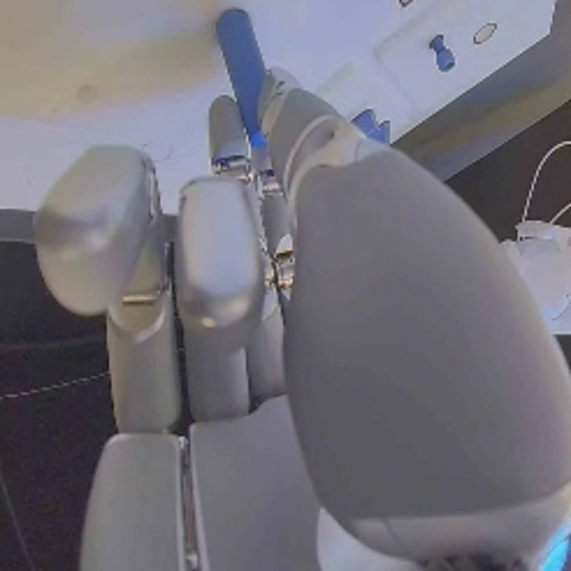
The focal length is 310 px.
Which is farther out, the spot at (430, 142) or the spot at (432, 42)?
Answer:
spot at (430, 142)
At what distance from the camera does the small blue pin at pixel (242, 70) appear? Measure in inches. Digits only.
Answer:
4.6
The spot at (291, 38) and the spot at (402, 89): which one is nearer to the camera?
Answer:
spot at (291, 38)
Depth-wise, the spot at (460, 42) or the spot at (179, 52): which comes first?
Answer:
spot at (179, 52)
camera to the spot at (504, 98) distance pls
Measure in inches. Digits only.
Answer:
12.8
